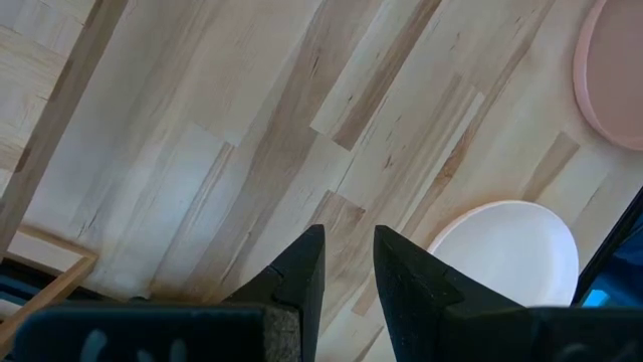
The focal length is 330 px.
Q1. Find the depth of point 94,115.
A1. I'd estimate 10.1 in.

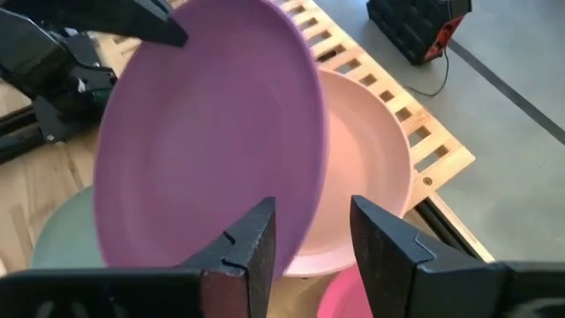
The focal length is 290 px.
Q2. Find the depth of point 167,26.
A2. I'd estimate 7.5 in.

